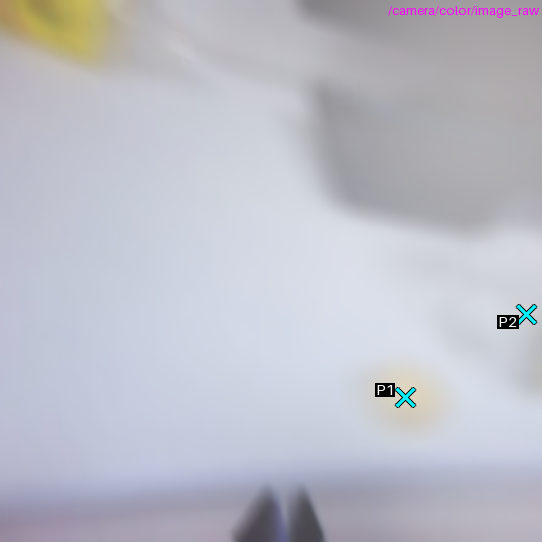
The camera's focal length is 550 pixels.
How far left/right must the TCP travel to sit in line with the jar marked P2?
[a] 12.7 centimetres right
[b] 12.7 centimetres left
[a] 12.7 centimetres right
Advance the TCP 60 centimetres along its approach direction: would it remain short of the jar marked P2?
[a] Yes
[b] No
[b] No
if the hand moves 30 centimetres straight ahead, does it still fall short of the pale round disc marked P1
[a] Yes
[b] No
[b] No
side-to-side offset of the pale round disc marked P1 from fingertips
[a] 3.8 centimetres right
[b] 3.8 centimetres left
[a] 3.8 centimetres right
